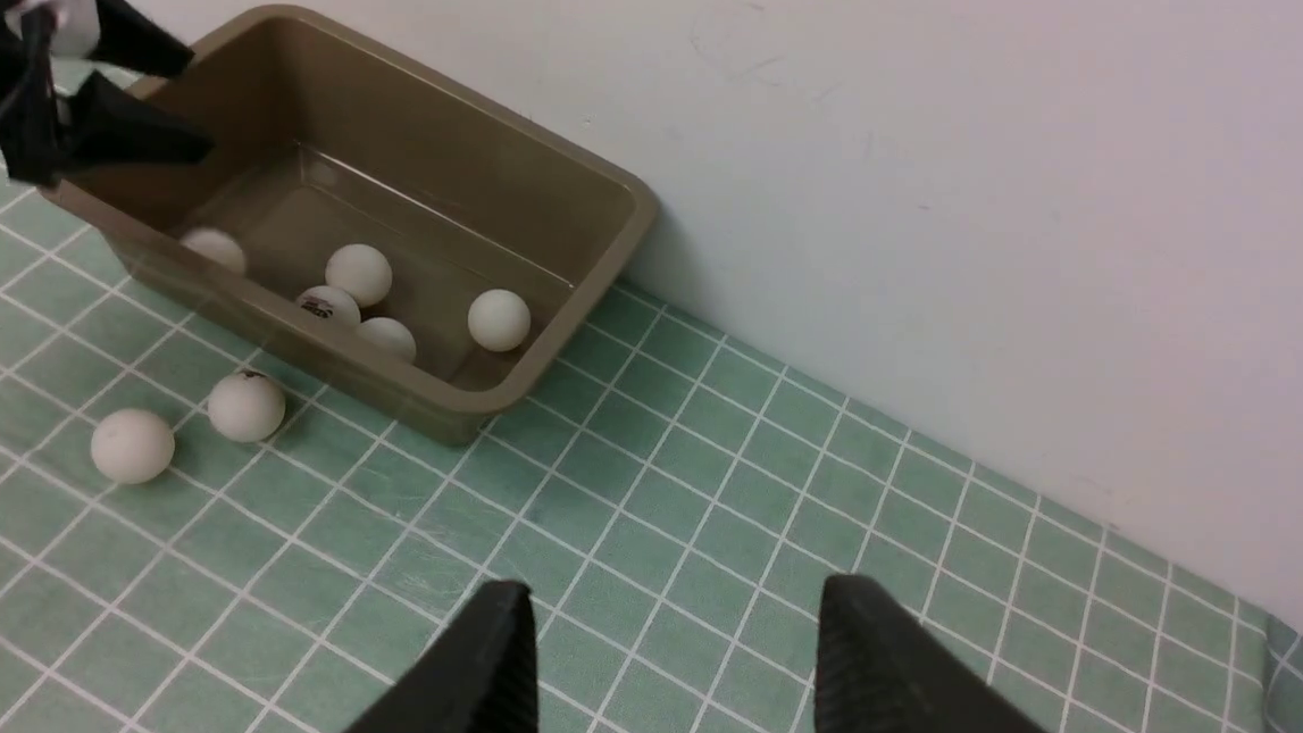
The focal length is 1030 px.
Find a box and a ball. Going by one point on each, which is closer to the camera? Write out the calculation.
Box: pixel (368, 153), depth ≈ 72.3 cm
Ball: pixel (131, 446), depth ≈ 53.1 cm
Comparison: 53.1 < 72.3
Closer to the camera: ball
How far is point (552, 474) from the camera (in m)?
0.63
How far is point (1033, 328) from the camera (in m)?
0.62
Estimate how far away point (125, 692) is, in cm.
49.5
